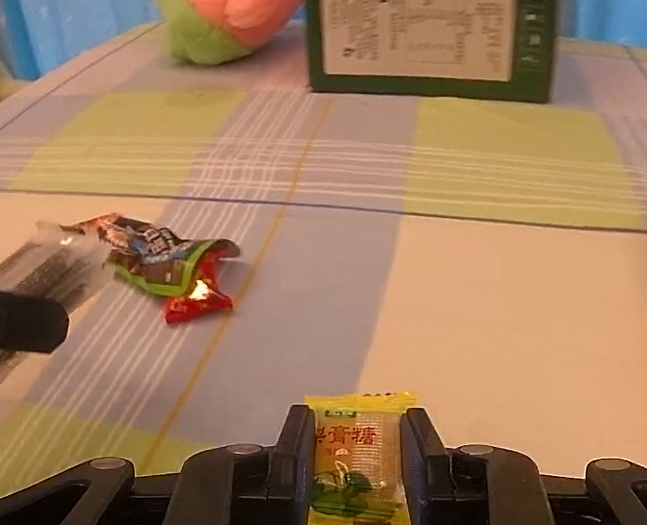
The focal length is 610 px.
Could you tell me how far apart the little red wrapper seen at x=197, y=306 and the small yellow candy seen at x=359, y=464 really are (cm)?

17.9

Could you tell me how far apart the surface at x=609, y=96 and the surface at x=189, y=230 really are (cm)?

37.1

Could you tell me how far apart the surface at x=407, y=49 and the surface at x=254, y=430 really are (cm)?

34.3

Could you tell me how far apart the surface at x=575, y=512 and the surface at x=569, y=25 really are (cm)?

72.4

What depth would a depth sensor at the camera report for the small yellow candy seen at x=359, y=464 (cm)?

12.8

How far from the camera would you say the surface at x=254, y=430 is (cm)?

24.0

